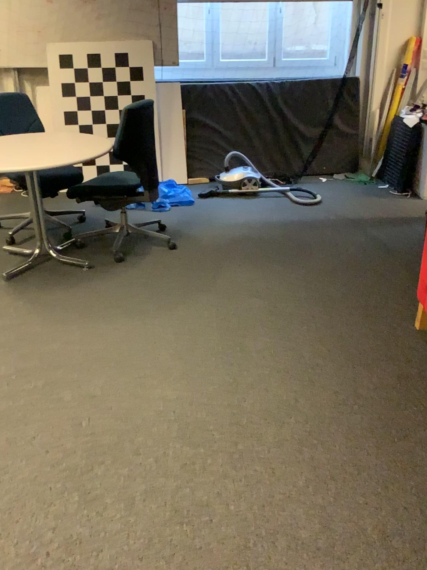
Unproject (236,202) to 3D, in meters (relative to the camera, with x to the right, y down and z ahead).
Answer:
(0.19, -0.69, 4.83)

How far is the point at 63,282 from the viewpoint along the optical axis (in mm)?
3490

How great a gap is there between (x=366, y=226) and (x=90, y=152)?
206 centimetres

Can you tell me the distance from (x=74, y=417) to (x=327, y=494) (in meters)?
1.01

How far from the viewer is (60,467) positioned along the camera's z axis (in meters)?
2.09

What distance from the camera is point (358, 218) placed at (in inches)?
175

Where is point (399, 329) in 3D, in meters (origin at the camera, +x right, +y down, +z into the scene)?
(0.93, 0.22, 2.94)

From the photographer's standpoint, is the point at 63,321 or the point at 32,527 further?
the point at 63,321

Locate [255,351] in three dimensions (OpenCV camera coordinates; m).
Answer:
(0.20, 0.31, 2.78)

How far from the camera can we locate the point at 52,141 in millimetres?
3705

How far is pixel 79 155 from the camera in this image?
3.49 m

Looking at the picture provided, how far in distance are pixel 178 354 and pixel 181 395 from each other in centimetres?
32

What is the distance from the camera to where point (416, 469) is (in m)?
2.06

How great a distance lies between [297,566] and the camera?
1723 mm

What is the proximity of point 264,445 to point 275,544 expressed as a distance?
0.44 meters

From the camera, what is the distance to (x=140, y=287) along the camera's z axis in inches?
134

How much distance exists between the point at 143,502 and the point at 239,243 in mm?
2340

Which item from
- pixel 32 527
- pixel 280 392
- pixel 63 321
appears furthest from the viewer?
pixel 63 321

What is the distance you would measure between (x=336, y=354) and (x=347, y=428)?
53 centimetres

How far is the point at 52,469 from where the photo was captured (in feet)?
6.81

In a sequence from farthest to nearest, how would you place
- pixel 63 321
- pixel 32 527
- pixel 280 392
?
pixel 63 321
pixel 280 392
pixel 32 527
